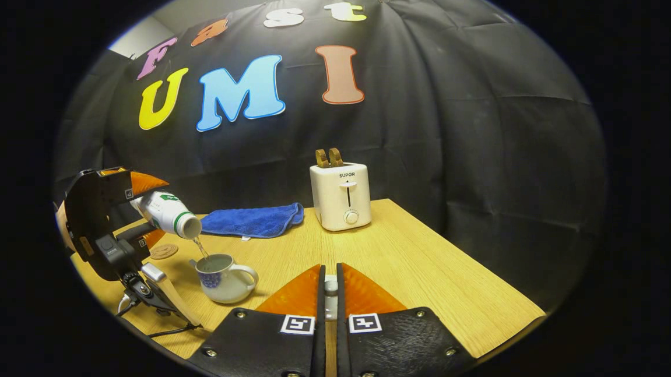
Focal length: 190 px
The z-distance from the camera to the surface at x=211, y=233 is 44 cm.
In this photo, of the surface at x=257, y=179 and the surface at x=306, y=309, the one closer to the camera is the surface at x=306, y=309.
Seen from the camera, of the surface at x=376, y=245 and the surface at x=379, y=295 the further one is the surface at x=376, y=245.
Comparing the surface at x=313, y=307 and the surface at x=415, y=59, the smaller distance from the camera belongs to the surface at x=313, y=307.
